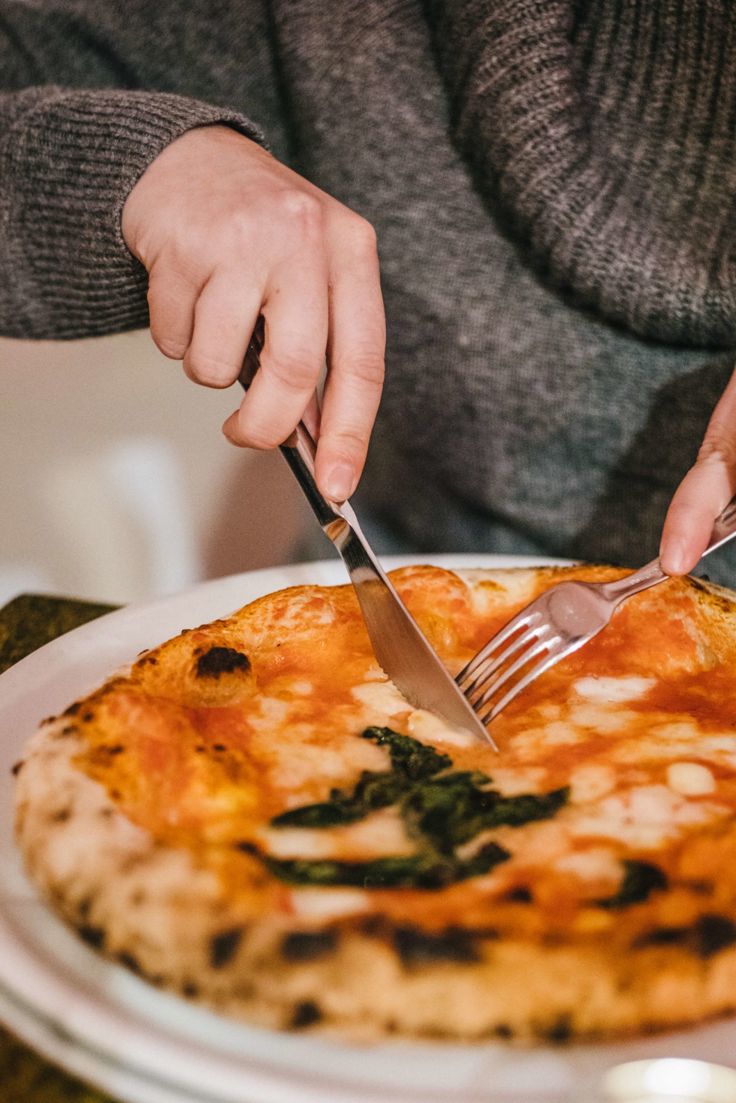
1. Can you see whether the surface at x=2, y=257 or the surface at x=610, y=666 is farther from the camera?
the surface at x=2, y=257
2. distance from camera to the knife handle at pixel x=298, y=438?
0.412 m
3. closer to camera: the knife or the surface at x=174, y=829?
the surface at x=174, y=829
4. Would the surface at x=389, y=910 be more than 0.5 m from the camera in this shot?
no
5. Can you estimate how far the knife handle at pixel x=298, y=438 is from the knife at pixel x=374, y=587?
0.061 m
